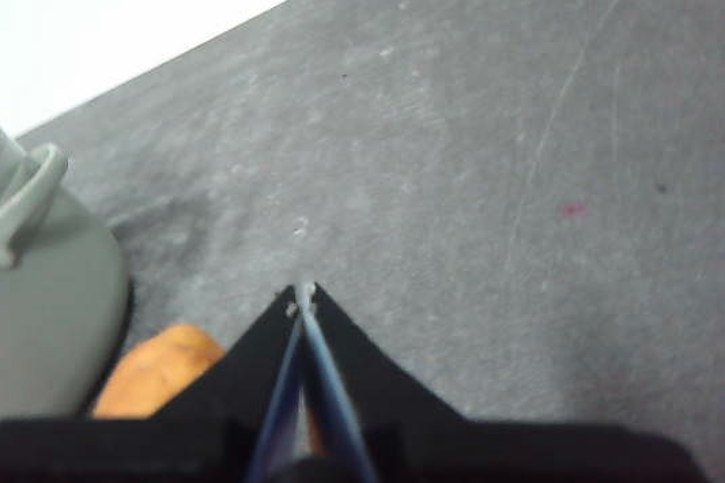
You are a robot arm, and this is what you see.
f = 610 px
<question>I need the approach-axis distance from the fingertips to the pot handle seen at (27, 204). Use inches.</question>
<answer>about 6.3 in</answer>
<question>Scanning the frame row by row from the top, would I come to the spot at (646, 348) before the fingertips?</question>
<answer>no</answer>
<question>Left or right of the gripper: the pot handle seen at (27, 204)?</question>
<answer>left</answer>
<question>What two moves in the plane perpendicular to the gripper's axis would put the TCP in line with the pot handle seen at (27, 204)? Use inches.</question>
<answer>5.3 in to the left, 1.8 in down</answer>
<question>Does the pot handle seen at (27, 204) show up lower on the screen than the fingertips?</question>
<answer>no</answer>
